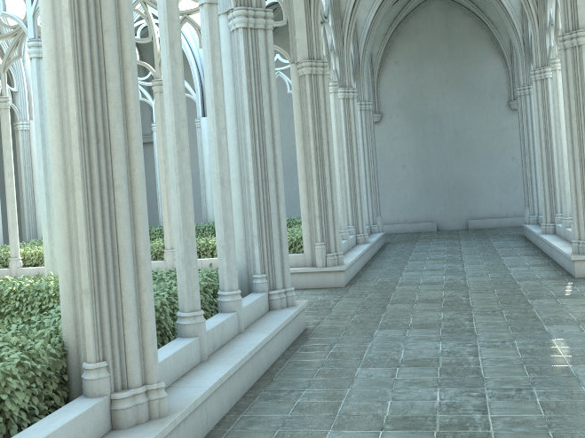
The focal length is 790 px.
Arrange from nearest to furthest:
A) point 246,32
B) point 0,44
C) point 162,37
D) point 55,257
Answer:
point 162,37 → point 246,32 → point 55,257 → point 0,44

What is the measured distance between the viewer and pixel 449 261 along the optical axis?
56.0 ft

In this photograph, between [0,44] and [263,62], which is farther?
[0,44]

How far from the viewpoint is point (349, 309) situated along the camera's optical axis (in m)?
11.5

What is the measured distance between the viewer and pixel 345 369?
25.9 ft

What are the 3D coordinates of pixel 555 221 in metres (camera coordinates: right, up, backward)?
(5.81, -0.04, -17.80)

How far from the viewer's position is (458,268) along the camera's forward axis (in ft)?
51.5

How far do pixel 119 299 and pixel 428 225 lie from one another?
21.9 meters

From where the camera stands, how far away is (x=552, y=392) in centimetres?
668

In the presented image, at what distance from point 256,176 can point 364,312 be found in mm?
2840

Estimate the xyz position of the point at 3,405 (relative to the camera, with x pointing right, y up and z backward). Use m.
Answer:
(-1.73, -1.12, -4.70)

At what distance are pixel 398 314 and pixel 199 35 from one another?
688 cm

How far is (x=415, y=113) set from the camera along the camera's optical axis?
26.4m

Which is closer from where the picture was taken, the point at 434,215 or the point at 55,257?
the point at 55,257

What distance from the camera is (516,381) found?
23.2ft

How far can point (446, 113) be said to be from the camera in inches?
1032

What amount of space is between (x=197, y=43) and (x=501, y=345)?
57.8 ft

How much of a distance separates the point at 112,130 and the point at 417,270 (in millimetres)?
11255

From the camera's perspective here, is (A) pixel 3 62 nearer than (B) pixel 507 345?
No

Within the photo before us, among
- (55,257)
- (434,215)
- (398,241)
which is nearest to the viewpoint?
(55,257)

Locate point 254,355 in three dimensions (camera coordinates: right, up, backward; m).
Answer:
(-0.37, -1.32, -7.62)

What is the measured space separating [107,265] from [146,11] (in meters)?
10.7

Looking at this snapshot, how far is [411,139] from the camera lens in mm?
26478
